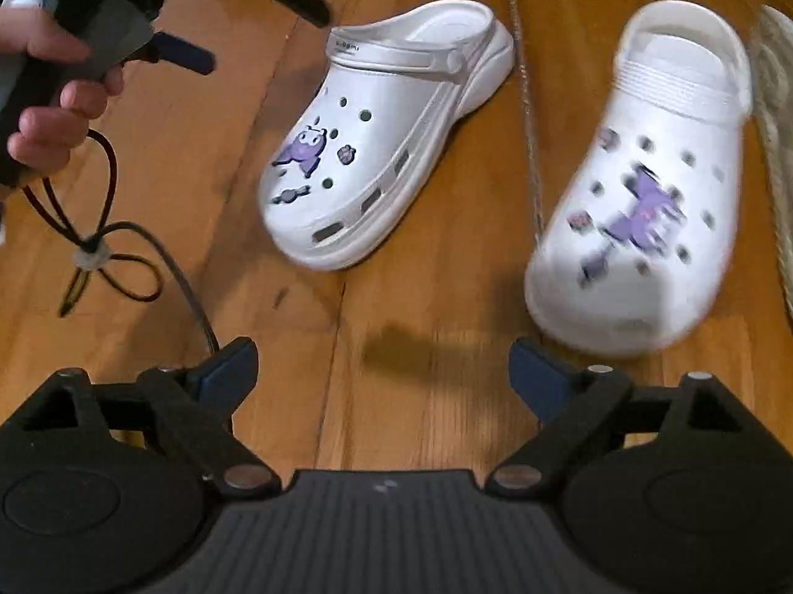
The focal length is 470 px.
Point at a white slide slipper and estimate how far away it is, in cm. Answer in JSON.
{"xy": [365, 147], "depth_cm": 29.8}
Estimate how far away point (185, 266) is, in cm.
40.7
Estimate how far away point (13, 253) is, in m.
0.560
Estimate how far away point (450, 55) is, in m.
0.307
